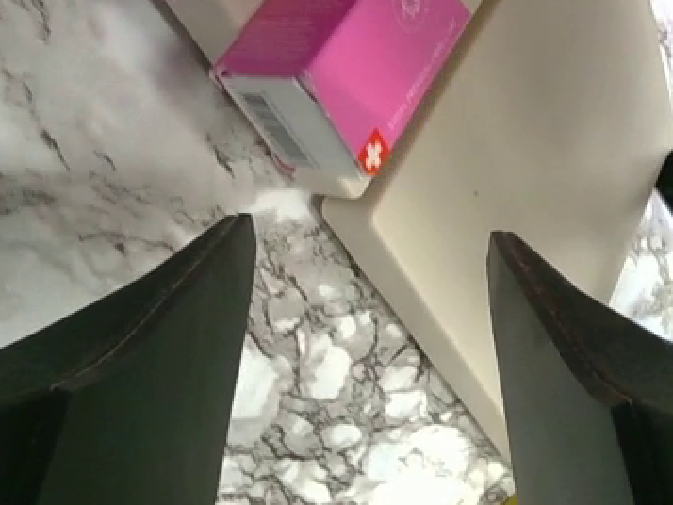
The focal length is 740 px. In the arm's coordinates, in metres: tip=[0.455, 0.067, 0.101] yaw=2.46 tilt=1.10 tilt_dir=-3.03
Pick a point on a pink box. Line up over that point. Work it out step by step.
Pink box: pixel (332, 65)
Spot straight below the gripper: (124, 191)
Gap right in the image ~ 0.016 m
Gap up in the image ~ 0.035 m
Image right, in the arm's axes = (cos(yaw), sin(yaw)) = (cos(2.46), sin(2.46)) = (-0.777, 0.630)
Image up, in the arm's axes = (-sin(yaw), cos(yaw)) = (-0.630, -0.777)
Move = gap right * image right + gap up * image up = 0.016 * (-0.777, 0.630) + 0.035 * (-0.630, -0.777) = (-0.034, -0.017) m
Target = tip + move = (0.455, 0.067) + (-0.034, -0.017) = (0.421, 0.050) m
Length of the move = sqrt((-0.034)**2 + (-0.017)**2) = 0.038 m
Lined up already (within 0.02 m)? 0.038 >= 0.02, so no
